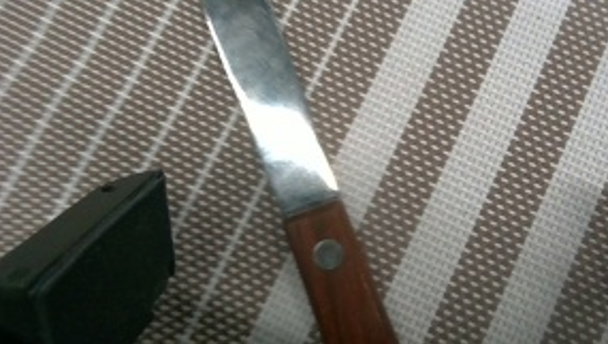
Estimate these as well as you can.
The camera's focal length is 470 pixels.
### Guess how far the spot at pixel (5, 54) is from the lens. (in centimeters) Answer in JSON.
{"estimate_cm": 11.4}

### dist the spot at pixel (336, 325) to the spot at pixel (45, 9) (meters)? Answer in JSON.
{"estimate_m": 0.099}

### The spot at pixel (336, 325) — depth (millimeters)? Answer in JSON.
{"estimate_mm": 97}

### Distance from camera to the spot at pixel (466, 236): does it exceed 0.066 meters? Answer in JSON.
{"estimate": true}

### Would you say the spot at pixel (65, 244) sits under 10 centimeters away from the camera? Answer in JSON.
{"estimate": true}

